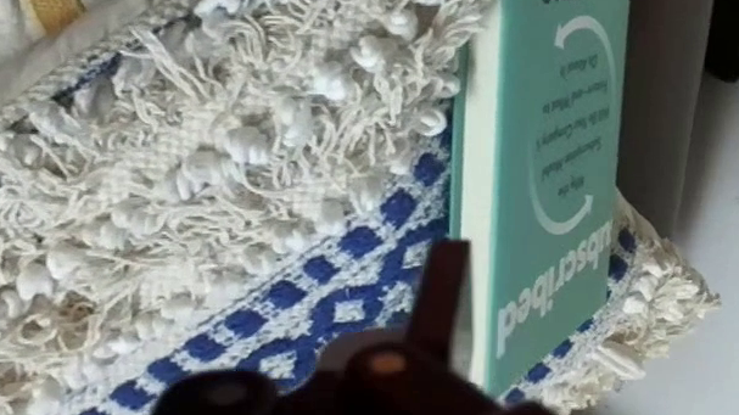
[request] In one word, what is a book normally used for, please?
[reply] Reading
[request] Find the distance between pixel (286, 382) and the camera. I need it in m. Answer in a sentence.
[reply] I'd say 0.46 m.
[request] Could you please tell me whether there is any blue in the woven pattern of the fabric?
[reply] Yes, the woven pattern includes blue.
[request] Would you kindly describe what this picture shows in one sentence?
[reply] A teal book with white lettering stands against a cream, tufted textile with a blue woven pattern, while dark, blurry gripper parts appear at the bottom.
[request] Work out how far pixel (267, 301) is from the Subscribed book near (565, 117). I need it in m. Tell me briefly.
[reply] roughly 0.17 m
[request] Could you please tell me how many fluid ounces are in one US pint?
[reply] 16 US fluid ounces
